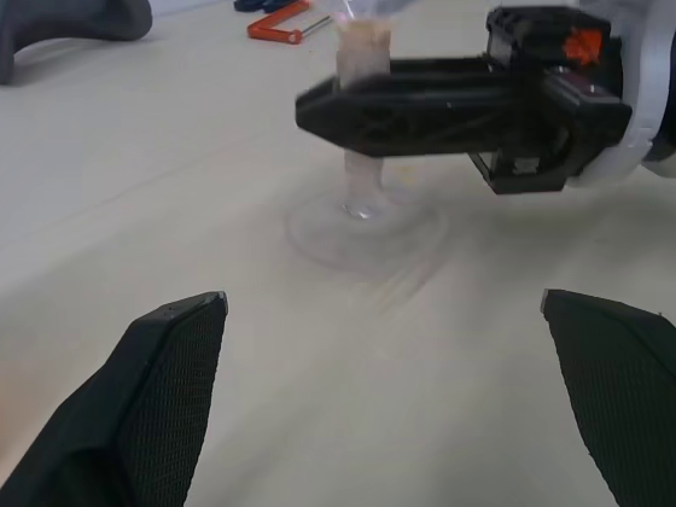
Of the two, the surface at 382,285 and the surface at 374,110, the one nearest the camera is the surface at 374,110.
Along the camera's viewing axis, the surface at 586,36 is six inches out.
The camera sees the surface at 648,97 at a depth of six inches.
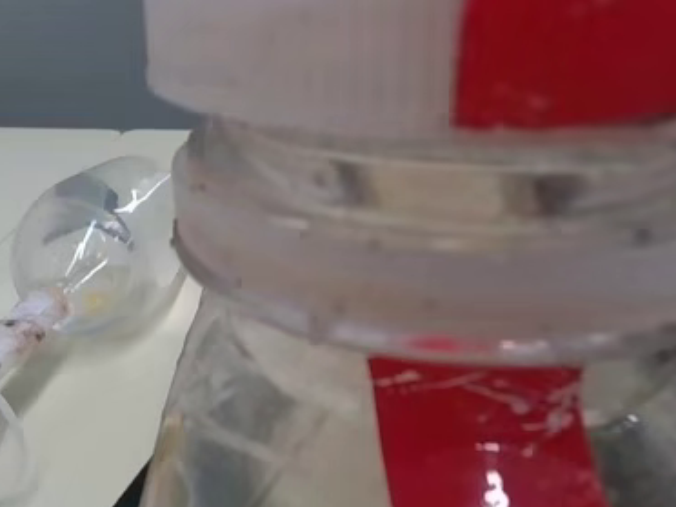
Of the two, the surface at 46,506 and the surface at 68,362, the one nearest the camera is the surface at 46,506.
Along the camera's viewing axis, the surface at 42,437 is ten inches out.
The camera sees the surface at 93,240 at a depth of twelve inches.
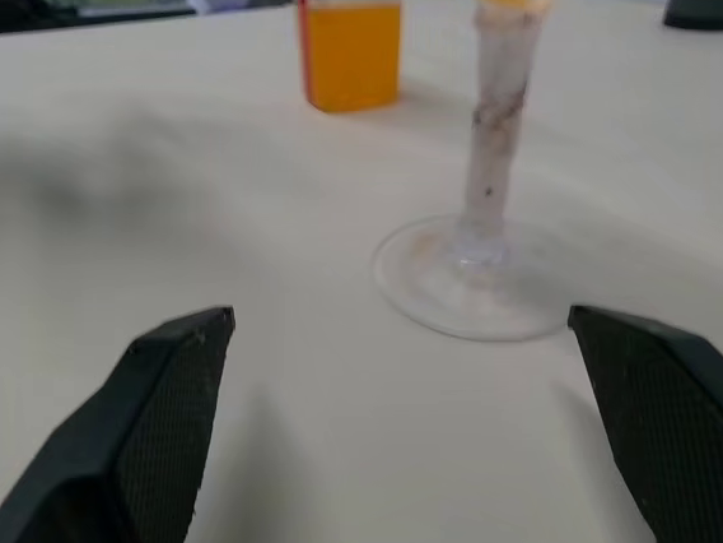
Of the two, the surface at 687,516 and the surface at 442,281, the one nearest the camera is the surface at 687,516.
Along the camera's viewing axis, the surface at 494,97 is five inches out.
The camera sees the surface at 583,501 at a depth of four inches.
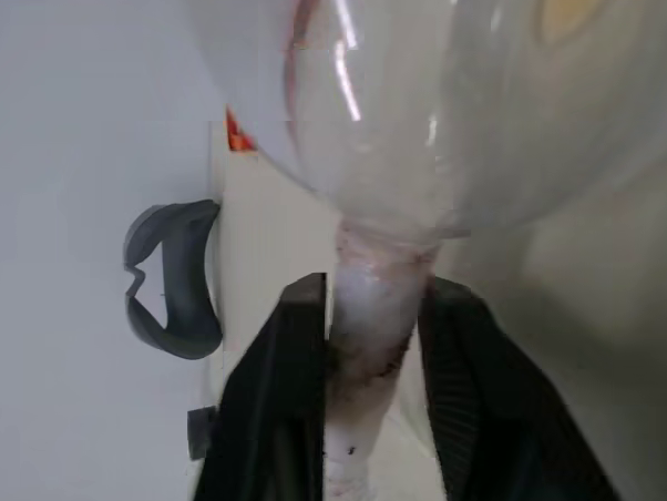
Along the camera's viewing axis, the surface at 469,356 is three inches out.
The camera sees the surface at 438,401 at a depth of three inches.
